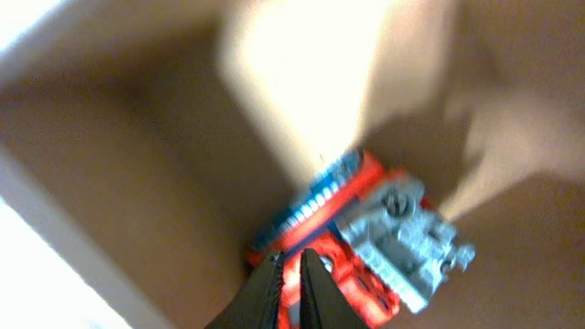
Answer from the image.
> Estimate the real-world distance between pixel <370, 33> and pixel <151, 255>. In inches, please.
5.9 inches
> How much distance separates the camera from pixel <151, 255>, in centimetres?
11.0 centimetres
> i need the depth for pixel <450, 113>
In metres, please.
0.173 metres
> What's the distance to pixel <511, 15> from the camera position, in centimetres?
15.8 centimetres
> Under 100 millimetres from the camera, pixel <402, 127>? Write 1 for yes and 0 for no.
0
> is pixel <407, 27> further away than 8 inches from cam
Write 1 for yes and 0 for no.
0
